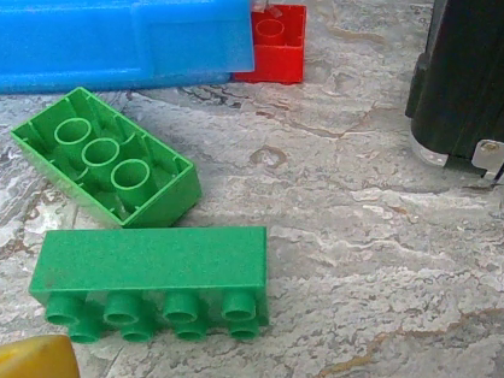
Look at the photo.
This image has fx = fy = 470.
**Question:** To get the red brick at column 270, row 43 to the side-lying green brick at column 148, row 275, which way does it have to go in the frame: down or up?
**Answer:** down

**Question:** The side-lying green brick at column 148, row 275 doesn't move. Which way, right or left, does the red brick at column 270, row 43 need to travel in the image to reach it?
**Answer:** left

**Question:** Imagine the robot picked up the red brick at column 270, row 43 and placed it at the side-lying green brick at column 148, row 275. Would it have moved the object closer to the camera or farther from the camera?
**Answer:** closer

